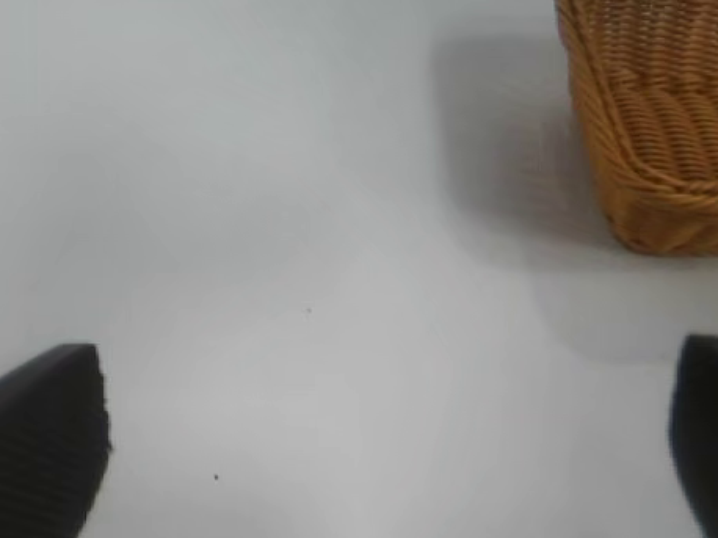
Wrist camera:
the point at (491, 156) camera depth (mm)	485
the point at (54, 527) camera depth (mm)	111
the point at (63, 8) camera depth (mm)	553
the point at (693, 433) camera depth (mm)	117
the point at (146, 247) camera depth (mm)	436
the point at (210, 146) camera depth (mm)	482
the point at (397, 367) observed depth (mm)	397
